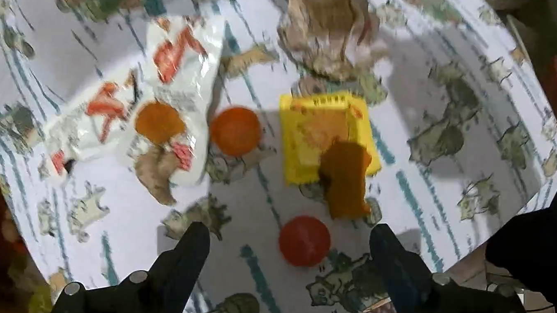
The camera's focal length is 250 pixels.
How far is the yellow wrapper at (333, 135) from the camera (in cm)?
16.3
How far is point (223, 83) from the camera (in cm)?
17.3
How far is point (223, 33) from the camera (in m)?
0.14
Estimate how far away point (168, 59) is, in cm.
15.5
